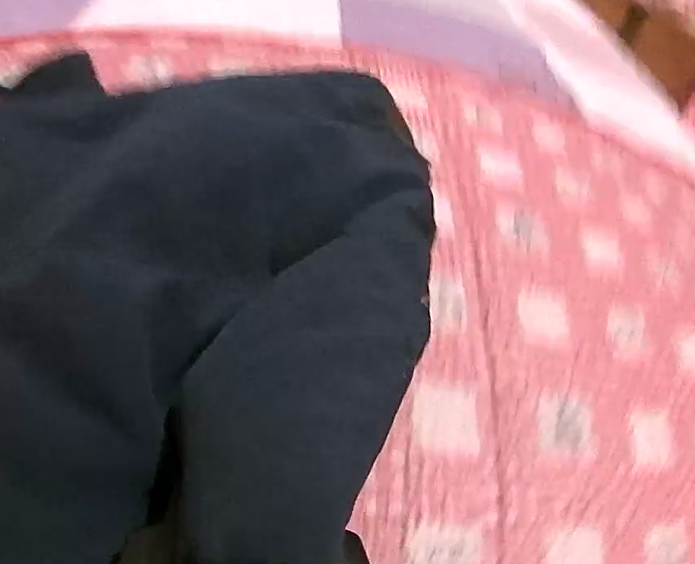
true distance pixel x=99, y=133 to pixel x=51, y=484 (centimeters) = 19
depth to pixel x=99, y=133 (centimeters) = 24
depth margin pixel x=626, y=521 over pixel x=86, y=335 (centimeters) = 9
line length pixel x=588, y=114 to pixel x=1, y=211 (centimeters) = 63
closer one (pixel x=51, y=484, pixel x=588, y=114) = pixel x=51, y=484
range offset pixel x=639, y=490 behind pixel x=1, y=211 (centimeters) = 7
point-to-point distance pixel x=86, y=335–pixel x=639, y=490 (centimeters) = 31
